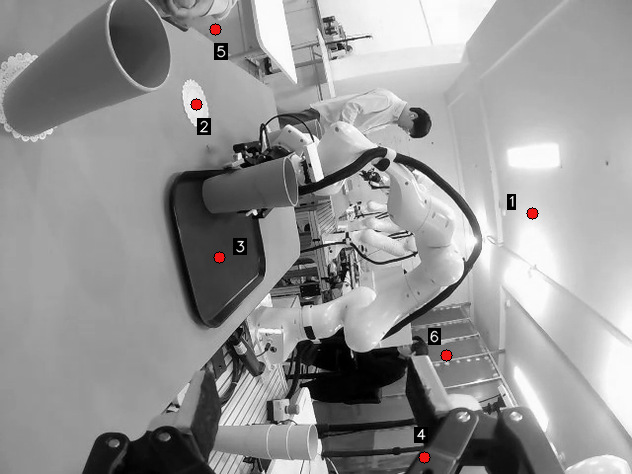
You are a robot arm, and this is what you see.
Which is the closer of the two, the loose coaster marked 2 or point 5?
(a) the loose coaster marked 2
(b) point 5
a
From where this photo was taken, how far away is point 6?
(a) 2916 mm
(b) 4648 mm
b
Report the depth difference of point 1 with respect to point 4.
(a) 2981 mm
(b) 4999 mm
a
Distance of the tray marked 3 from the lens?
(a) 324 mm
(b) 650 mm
b
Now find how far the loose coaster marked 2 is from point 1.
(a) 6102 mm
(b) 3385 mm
b
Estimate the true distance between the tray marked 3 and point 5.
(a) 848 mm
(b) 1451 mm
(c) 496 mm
b
